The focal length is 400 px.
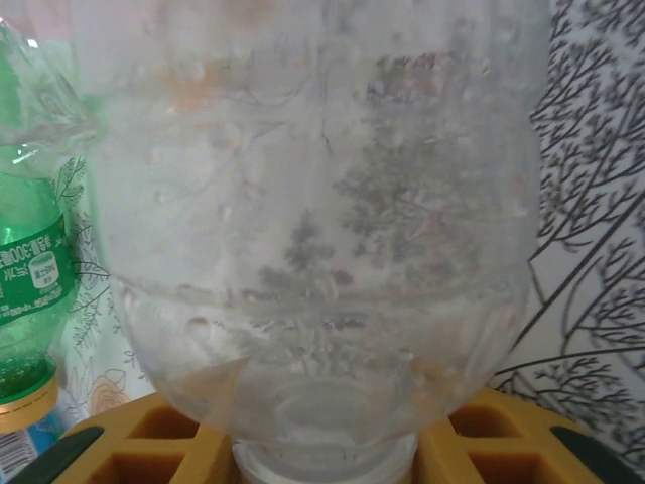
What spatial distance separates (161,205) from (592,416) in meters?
0.125

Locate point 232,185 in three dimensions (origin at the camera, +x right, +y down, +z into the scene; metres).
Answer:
(-0.026, -0.016, 0.114)

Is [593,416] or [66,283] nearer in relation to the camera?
[593,416]

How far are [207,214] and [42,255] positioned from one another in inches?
2.99

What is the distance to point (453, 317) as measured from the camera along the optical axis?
8.1cm

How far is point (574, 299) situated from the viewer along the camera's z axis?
74mm

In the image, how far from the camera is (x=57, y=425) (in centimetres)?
19.0

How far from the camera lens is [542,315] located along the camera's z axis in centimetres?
7.7

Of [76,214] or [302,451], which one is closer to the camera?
[302,451]

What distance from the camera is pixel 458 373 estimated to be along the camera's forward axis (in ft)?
0.269

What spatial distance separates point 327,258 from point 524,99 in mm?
54

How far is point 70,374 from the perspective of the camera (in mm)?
184

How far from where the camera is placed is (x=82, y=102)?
0.470 ft

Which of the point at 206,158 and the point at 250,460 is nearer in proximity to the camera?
the point at 250,460

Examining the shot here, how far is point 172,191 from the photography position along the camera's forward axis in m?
0.125

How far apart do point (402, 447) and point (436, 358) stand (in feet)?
0.066

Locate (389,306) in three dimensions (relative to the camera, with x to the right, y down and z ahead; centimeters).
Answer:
(1.5, 1.4, 8.8)

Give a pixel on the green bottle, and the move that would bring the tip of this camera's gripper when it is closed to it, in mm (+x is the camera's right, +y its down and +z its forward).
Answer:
[25,272], offset (-108, -23, 48)
